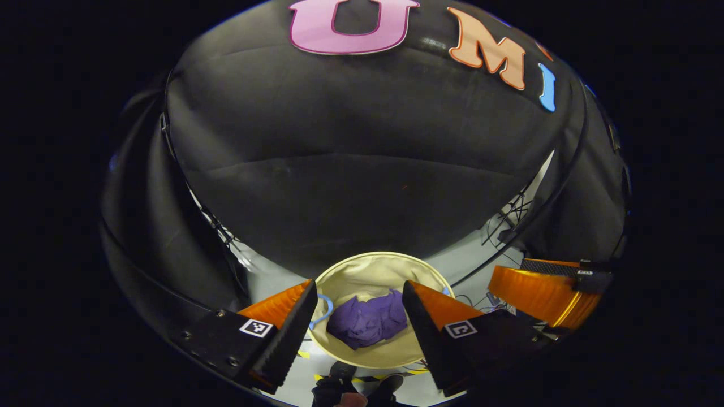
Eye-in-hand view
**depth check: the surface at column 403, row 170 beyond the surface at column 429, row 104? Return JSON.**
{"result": true}

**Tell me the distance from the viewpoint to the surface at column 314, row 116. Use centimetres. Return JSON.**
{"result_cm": 32.9}

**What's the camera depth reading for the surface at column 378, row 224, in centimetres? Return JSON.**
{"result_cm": 60.2}

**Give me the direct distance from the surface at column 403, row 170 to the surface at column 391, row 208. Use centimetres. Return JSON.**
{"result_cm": 15.1}

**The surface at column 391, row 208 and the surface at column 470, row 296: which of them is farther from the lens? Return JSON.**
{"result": "surface at column 470, row 296"}

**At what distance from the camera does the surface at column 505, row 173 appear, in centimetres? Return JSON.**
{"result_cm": 46.5}

